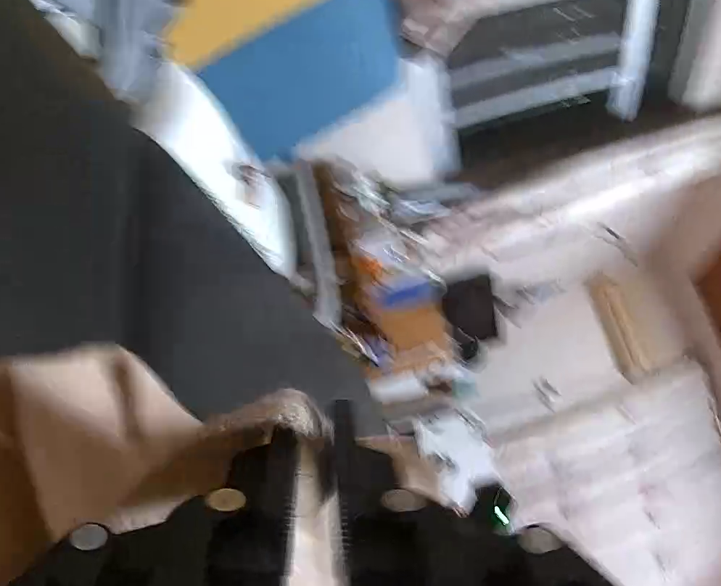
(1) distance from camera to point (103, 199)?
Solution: ~10 inches.
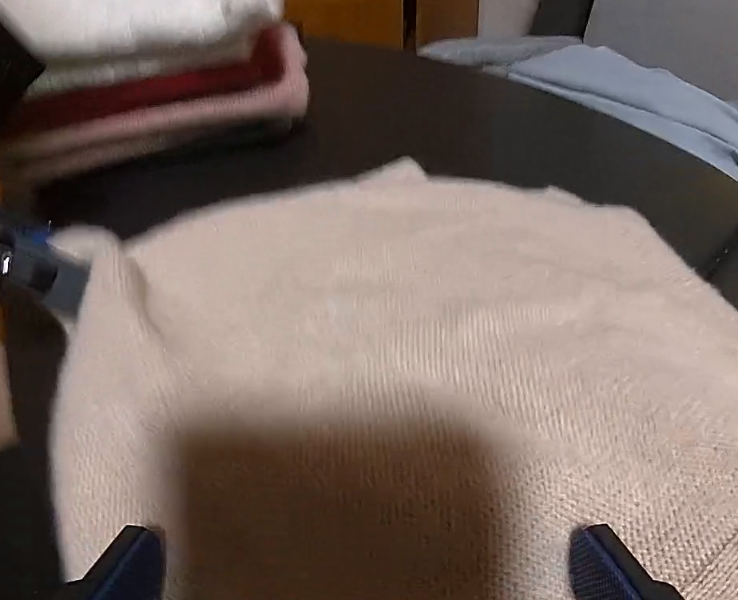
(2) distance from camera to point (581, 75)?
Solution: ~28 inches.
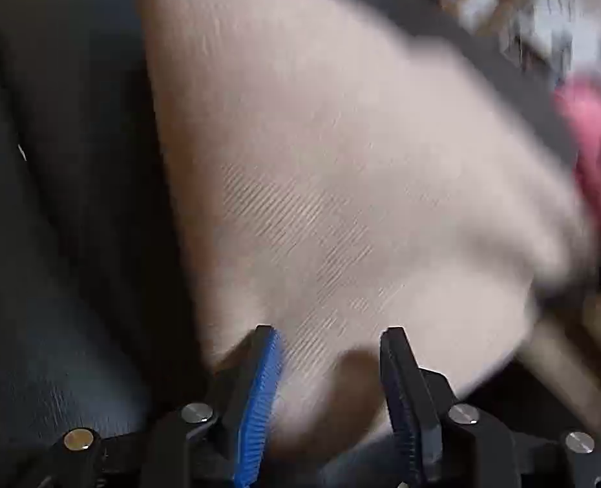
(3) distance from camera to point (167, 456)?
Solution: ~3 inches.
